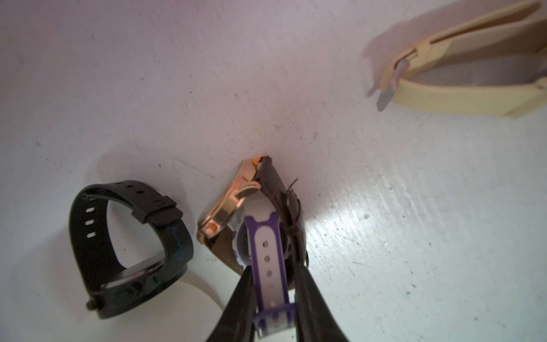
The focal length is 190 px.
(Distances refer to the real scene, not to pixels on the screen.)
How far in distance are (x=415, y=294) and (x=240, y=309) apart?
0.12 metres

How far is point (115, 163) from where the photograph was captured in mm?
118

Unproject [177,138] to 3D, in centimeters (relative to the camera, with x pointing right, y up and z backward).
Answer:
(-5.5, 1.6, -10.9)

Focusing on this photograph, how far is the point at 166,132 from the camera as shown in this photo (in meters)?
0.11

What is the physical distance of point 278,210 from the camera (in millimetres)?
86

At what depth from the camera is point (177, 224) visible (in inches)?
4.31

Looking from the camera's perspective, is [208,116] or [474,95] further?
[208,116]

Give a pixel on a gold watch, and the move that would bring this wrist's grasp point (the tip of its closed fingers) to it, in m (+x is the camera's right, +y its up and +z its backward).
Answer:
(228, 204), offset (-0.021, 0.035, 0.008)

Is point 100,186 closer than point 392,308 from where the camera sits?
Yes

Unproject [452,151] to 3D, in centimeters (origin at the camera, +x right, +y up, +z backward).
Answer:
(8.7, 0.8, -9.3)

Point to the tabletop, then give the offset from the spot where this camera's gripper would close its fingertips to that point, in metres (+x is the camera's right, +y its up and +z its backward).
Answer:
(385, 207), offset (0.061, 0.030, -0.011)

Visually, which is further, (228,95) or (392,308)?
(392,308)

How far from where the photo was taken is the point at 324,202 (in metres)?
0.11

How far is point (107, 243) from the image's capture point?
126 mm

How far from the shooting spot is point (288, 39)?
0.290 feet

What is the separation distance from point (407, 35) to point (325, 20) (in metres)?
0.04

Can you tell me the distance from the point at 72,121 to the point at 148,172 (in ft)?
0.17

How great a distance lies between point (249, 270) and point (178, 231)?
48 mm

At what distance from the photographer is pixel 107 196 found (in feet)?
0.34
